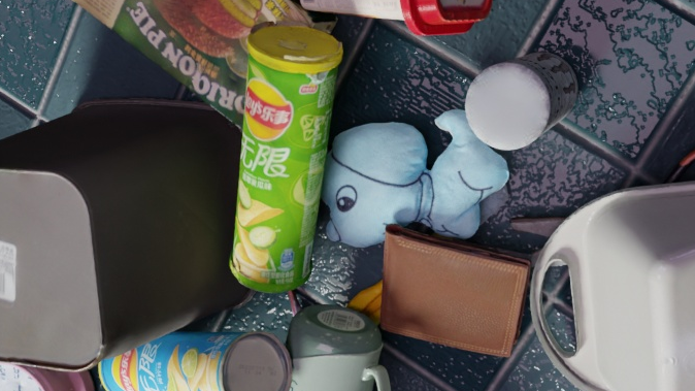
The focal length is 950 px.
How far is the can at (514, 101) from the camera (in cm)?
68.8
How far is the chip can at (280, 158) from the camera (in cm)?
76.1
